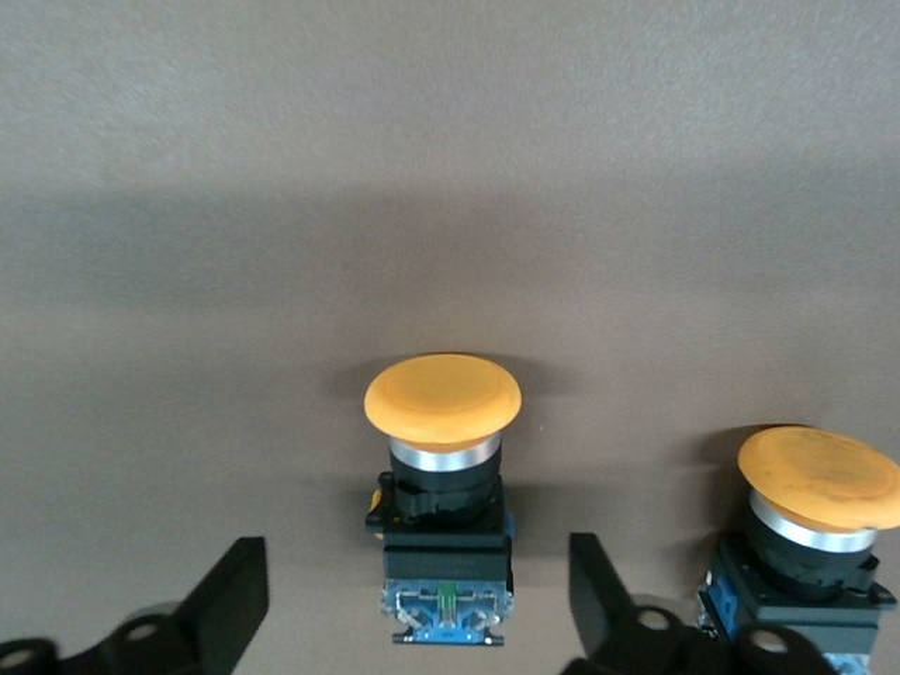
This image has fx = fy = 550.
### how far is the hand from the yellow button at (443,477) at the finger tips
About 4.3 cm.

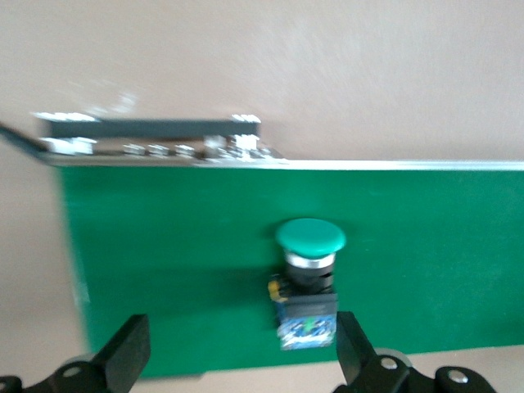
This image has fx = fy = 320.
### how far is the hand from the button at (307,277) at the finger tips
About 4.8 cm.

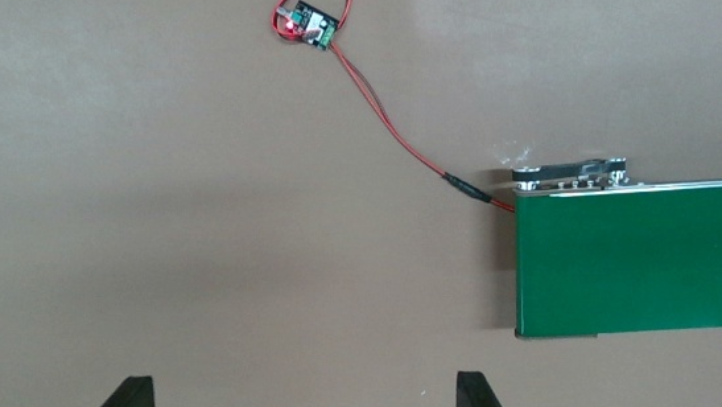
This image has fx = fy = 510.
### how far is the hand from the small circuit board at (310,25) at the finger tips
About 44.4 cm.

